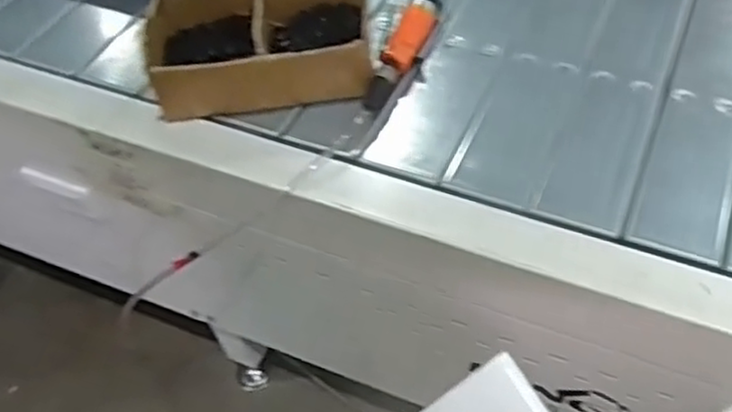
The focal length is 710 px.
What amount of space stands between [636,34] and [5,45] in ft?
2.89

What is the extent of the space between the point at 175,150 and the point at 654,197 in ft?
1.87

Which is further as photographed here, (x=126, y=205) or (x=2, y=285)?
(x=2, y=285)

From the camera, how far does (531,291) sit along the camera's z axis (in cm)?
79.0

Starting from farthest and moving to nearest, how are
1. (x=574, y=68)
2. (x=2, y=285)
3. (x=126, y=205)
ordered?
(x=2, y=285), (x=126, y=205), (x=574, y=68)

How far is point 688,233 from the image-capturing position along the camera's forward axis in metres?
0.70

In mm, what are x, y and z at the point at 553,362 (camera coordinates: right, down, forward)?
(222, 182, 817)

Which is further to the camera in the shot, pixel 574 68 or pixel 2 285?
pixel 2 285

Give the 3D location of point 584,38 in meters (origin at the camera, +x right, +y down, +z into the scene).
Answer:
(0.297, -0.227, 0.918)

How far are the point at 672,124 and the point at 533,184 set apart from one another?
7.55 inches

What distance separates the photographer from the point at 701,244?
2.258ft

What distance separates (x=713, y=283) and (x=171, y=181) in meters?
0.65

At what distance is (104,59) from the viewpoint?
1108mm

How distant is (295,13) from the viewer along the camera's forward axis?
941 mm

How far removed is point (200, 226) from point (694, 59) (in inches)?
26.97

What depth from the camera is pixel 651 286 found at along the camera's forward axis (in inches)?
26.22

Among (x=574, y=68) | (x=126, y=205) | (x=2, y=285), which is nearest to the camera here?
(x=574, y=68)

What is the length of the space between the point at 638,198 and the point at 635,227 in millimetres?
38

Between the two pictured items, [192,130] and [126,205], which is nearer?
[192,130]

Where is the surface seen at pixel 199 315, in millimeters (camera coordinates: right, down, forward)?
(-270, 179, 1248)

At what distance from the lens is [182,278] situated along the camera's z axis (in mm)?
1175

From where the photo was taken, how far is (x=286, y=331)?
3.800 ft

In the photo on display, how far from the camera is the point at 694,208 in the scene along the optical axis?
0.71 metres
